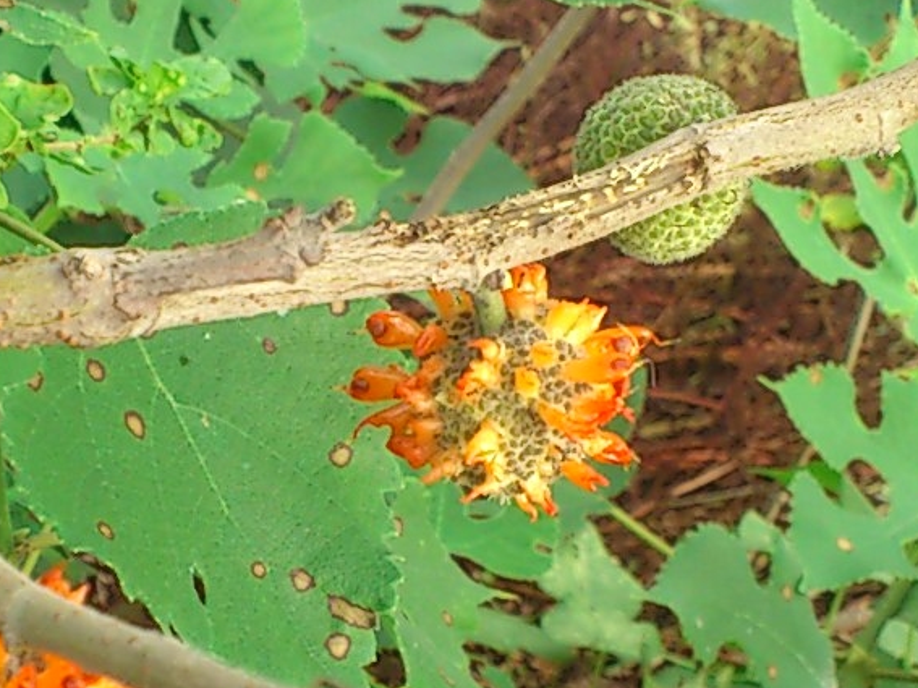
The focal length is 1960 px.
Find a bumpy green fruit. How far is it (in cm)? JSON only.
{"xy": [641, 128], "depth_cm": 20.9}
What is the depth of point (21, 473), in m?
0.191
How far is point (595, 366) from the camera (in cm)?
21.4
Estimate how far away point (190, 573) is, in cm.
20.0
